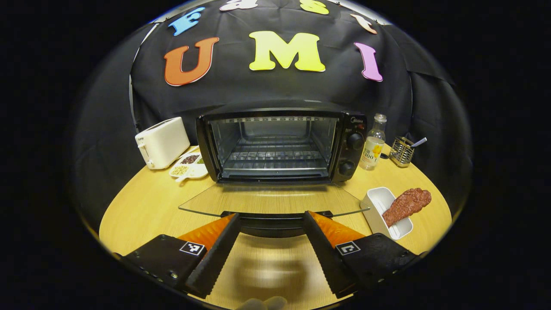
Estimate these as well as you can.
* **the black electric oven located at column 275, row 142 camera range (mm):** 416
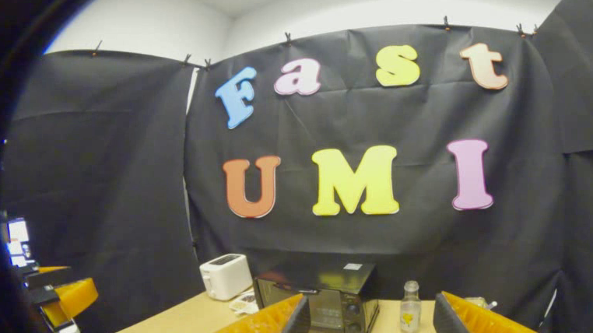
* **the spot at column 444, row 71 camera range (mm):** 849
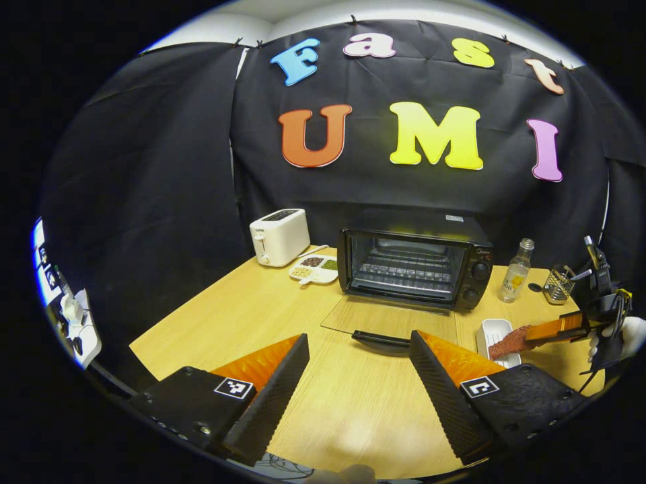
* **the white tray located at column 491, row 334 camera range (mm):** 284
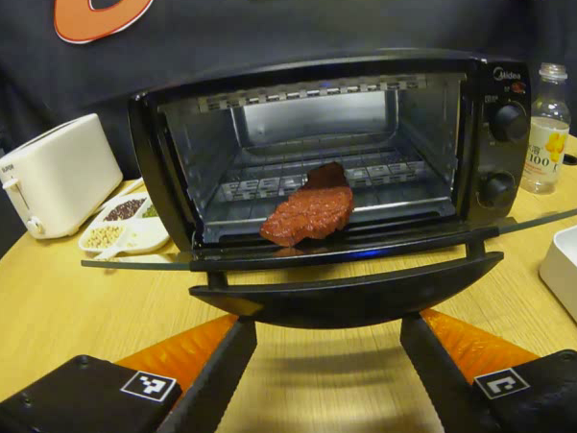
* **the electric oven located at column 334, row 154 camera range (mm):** 368
